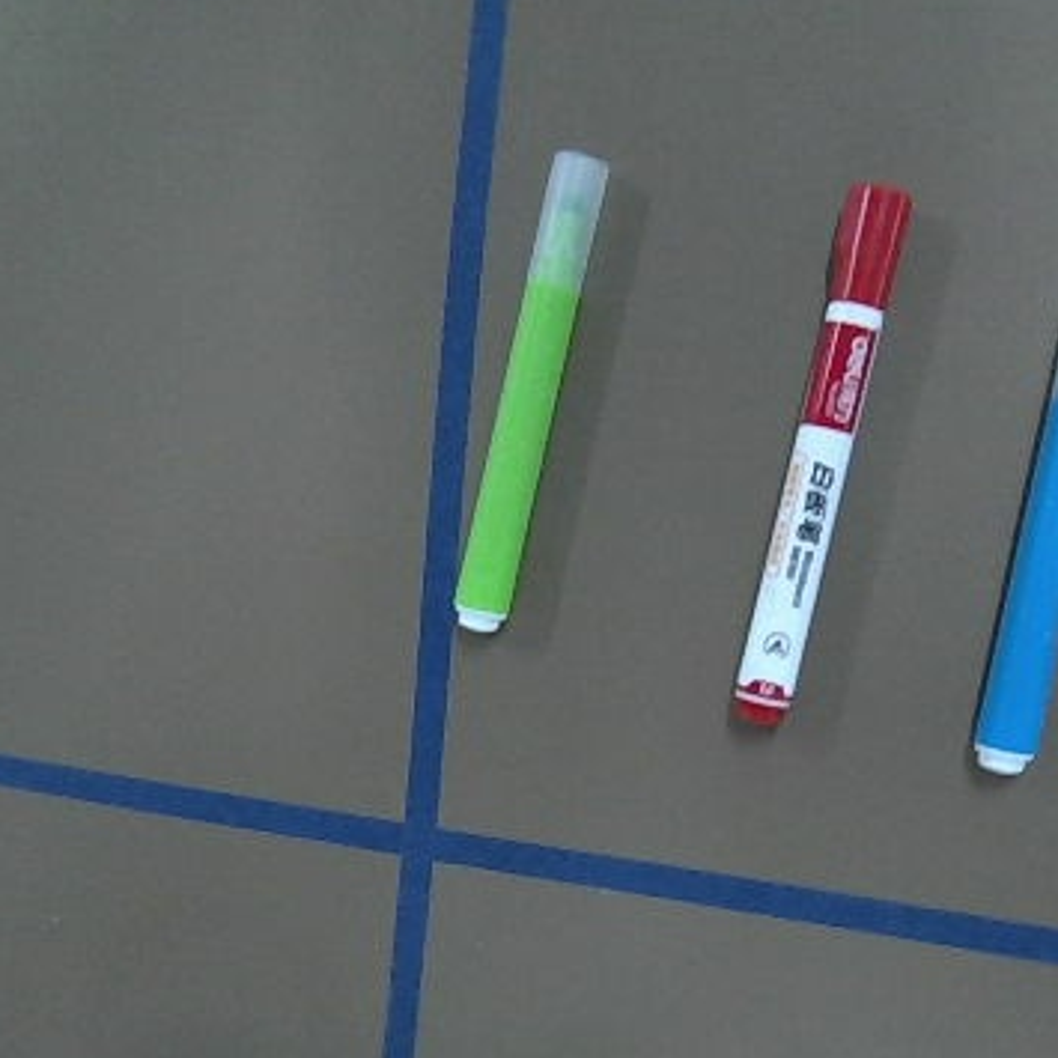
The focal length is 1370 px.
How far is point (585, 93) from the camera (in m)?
0.337
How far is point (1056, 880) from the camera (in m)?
0.343
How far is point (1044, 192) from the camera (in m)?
0.319
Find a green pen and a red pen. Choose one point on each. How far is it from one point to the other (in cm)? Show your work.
Green pen: pixel (573, 198), depth: about 33.7 cm
Red pen: pixel (871, 227), depth: about 31.5 cm
Offset across the image: about 7.2 cm
Depth offset = 33.7 - 31.5 = 2.2 cm
Straight-line distance = sqrt(offset across the image^2 + depth offset^2) = sqrt(7.2^2 + 2.2^2) = 7.5 cm
